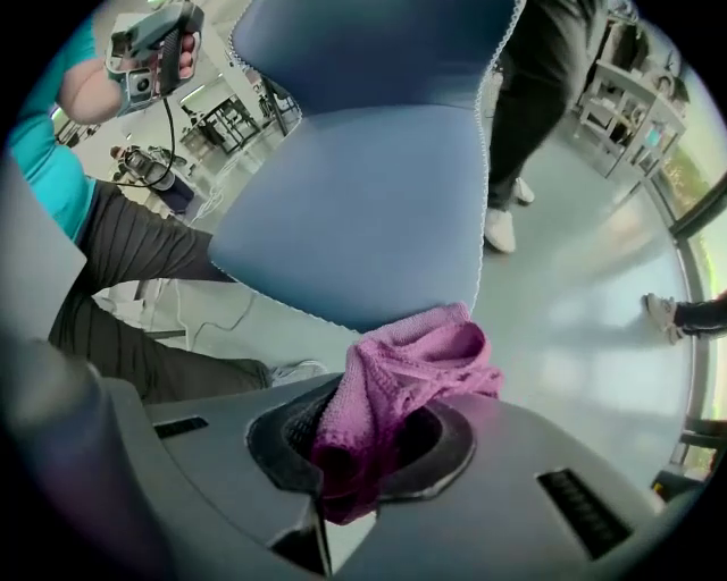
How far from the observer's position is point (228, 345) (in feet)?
2.408

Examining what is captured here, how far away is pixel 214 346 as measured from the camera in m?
0.732

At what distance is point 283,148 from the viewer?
26.9 centimetres

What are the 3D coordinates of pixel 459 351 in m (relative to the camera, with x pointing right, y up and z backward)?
(0.060, -0.042, -0.100)

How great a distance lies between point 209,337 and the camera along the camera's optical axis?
75.4cm

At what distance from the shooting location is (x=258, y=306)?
2.582 ft

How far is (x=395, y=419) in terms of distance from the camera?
8.2 cm

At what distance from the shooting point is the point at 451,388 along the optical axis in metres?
0.088

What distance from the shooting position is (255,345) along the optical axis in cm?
72.2

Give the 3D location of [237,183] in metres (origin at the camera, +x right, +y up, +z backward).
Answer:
(-1.258, 1.015, -1.288)

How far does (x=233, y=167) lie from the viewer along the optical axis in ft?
5.030

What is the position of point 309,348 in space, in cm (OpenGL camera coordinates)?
(-24.5, -26.7, -69.0)
